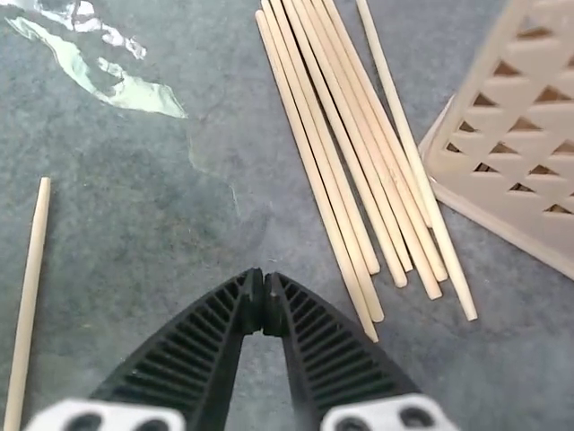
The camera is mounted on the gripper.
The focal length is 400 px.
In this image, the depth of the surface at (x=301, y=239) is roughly 195mm.
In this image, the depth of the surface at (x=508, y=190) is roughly 169mm.
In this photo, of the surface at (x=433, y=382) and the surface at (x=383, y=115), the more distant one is the surface at (x=383, y=115).
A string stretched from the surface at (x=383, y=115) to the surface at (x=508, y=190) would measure 77mm.
